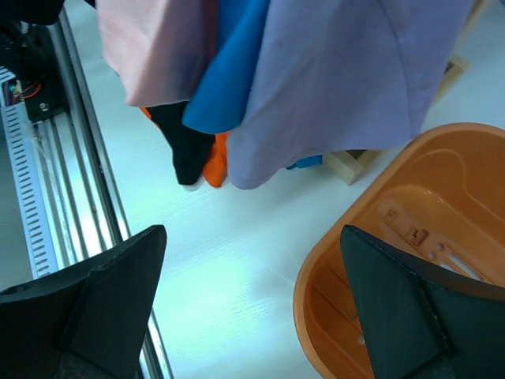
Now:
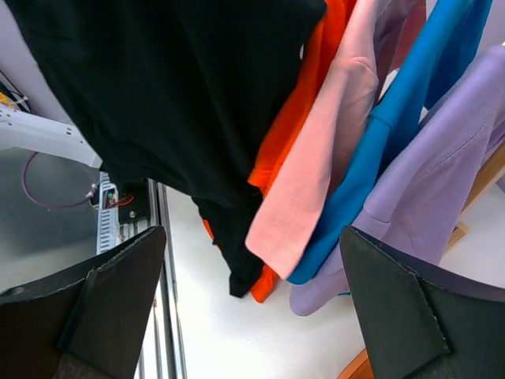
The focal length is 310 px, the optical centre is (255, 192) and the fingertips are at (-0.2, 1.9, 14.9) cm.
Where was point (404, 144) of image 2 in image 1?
out of view
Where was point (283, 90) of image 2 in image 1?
out of view
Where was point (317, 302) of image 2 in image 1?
[260, 166]
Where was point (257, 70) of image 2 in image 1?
out of view
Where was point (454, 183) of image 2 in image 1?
out of view
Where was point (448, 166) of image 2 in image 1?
out of view
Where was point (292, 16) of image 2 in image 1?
out of view
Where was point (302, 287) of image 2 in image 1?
[234, 142]
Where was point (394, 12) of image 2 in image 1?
out of view
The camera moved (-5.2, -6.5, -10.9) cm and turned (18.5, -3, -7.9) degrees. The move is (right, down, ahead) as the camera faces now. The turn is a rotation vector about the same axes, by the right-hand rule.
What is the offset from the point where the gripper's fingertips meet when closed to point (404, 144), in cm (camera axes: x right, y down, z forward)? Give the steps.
Same point in image 1: out of view, so can't triangulate
Depth ~ 22.5 cm
Right of the camera = (x - centre x) * depth / focal length = (404 - 255) * 22.5 / 310 = 10.8 cm
Down from the camera = (y - centre y) * depth / focal length = (144 - 192) * 22.5 / 310 = -3.5 cm
From the fingertips = (right, down, depth) - fingertips = (10.8, -3.5, 22.5) - (-0.2, 1.9, 14.9) = (11.0, -5.4, 7.6) cm
Would the fingertips close on that exact spot? no
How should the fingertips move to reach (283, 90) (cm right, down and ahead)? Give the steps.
Same point in image 1: out of view, so can't triangulate
Depth ~ 22.7 cm
Right of the camera = (x - centre x) * depth / focal length = (283 - 255) * 22.7 / 310 = 2.1 cm
Down from the camera = (y - centre y) * depth / focal length = (90 - 192) * 22.7 / 310 = -7.5 cm
From the fingertips = (right, down, depth) - fingertips = (2.1, -7.5, 22.7) - (-0.2, 1.9, 14.9) = (2.3, -9.4, 7.8) cm
Would the fingertips close on that exact spot? no
